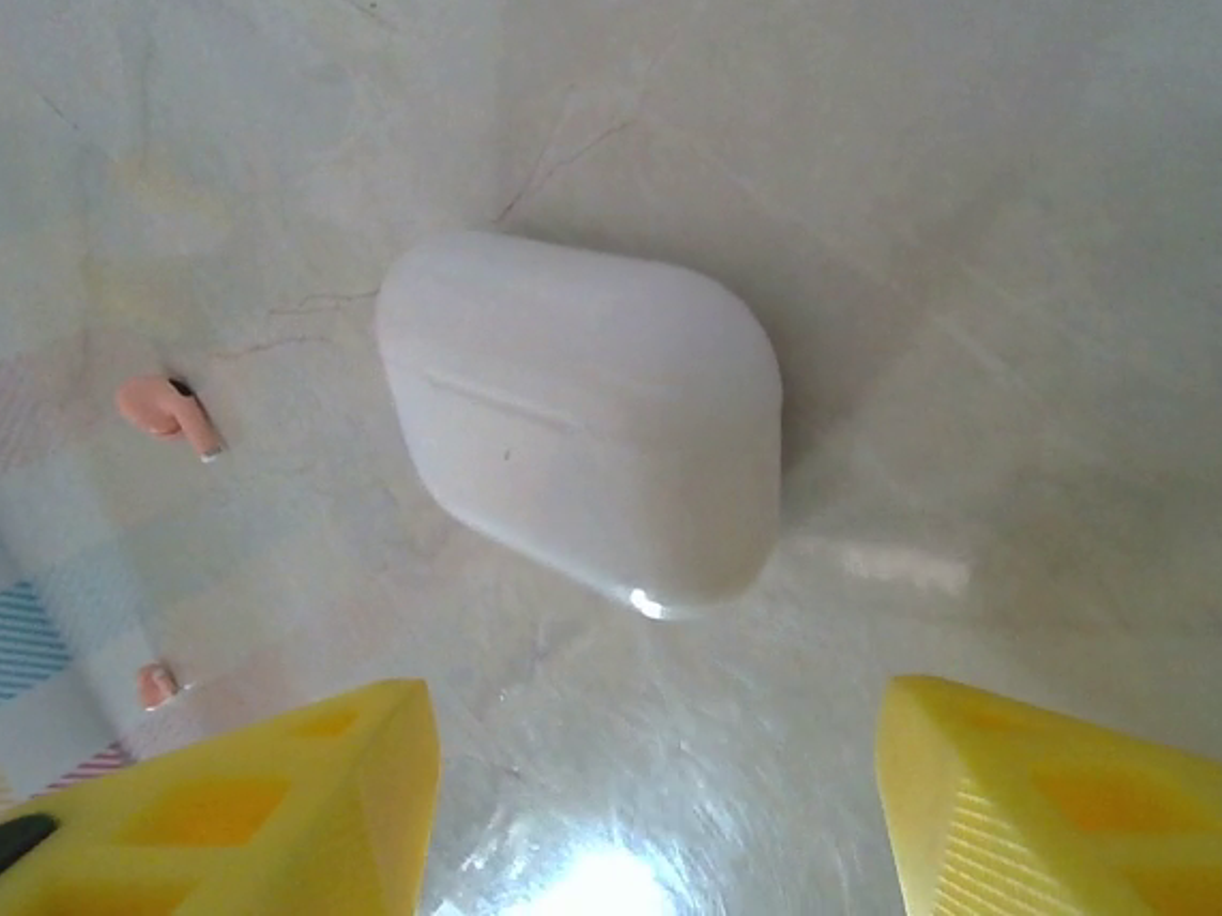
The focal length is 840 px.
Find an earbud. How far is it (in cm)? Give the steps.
Location: (170, 409)
Opposite edges: (122, 387), (217, 432)
Span in pixels = sqrt((217 - 122)^2 + (432 - 387)^2) = 105 px
Physical span: about 2.8 cm
Depth = focal length * physical span / span in pixels = 840 * 2.8 / 105 = 22.4 cm
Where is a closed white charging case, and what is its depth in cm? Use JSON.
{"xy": [583, 414], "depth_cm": 9.2}
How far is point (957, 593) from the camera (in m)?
0.097
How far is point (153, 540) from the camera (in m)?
0.332
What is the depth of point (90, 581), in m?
0.462
